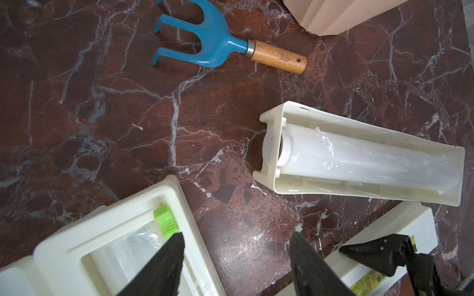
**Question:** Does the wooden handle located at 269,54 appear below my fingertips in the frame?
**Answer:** No.

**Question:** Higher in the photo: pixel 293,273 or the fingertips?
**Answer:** The fingertips.

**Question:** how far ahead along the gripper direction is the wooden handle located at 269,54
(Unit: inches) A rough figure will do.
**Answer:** 7 in.

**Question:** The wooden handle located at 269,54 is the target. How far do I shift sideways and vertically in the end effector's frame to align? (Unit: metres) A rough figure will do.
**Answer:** Right by 0.04 m / up by 0.09 m.

